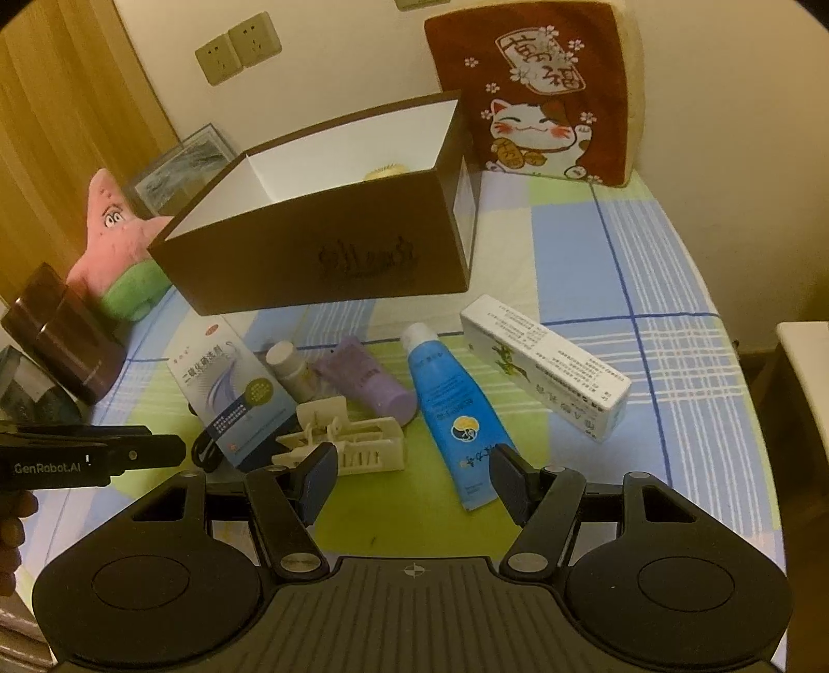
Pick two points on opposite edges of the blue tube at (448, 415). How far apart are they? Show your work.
Physical span ≈ 4.4 cm
Edge pixels: (426, 425), (487, 398)
Span in the image = √((487 - 426)² + (425 - 398)²) = 67 px
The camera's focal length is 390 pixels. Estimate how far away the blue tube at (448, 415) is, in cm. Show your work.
Distance from the camera = focal length × physical span / span in the image = 390 × 4.4 / 67 = 25.6 cm
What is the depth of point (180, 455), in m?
0.195
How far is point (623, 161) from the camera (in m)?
0.342
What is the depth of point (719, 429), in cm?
19.2
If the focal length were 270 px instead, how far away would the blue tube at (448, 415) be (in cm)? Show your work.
Distance from the camera = focal length × physical span / span in the image = 270 × 4.4 / 67 = 17.7 cm
